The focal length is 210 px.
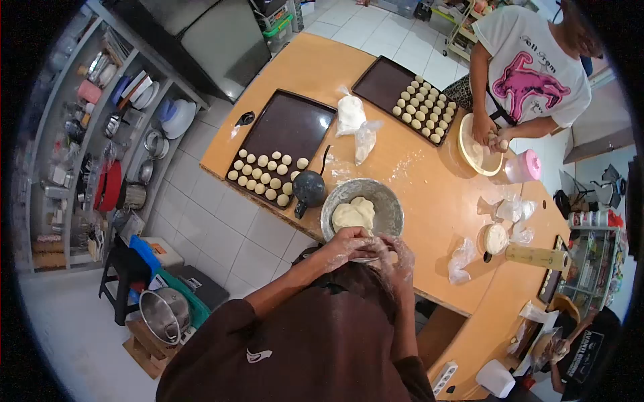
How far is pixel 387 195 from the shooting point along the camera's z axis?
0.56 m

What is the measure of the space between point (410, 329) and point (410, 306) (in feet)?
0.18

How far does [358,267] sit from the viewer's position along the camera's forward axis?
54.0 centimetres

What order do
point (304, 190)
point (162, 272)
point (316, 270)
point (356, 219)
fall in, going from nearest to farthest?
point (316, 270) → point (304, 190) → point (356, 219) → point (162, 272)

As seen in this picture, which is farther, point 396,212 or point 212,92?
point 212,92

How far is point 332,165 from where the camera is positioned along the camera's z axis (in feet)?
2.06

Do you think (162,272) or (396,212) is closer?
(396,212)

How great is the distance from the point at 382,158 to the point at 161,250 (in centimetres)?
161.3

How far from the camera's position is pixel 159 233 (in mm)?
1387

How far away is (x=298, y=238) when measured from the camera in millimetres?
1371

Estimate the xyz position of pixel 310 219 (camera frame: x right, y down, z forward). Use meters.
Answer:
(-0.049, 0.032, 0.617)

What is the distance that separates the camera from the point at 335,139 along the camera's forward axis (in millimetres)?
638

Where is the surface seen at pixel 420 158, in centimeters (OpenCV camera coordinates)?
(31.3, -16.7, 62.6)

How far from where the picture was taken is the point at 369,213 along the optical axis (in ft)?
1.86

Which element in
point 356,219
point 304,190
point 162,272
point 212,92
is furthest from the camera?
point 212,92

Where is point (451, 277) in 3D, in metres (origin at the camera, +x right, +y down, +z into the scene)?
(0.426, 0.236, 0.586)

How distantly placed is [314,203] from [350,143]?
0.23m

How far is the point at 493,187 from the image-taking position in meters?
0.61

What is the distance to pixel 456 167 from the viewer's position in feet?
2.03

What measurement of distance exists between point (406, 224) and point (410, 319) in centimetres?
32.0

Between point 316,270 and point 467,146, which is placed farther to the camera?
point 467,146

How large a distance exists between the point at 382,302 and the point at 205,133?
1677mm

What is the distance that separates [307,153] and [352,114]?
188mm
